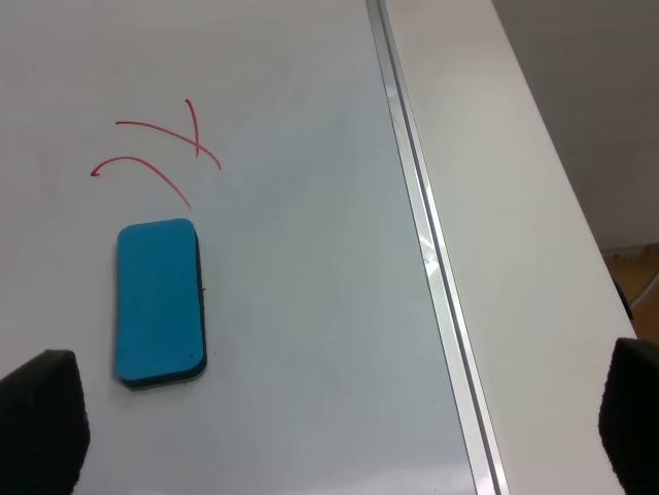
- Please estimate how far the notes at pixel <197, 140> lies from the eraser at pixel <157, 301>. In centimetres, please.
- Approx. 17.4cm.
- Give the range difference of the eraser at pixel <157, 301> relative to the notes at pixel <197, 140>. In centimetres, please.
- Approx. -12.4cm.
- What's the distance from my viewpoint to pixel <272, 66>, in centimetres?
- Approx. 58.6cm.
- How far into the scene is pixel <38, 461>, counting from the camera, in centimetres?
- Approx. 10.2cm.
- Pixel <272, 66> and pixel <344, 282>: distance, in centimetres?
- Approx. 25.2cm.
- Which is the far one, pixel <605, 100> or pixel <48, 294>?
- Pixel <605, 100>.
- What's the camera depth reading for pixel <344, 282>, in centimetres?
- Approx. 43.7cm.
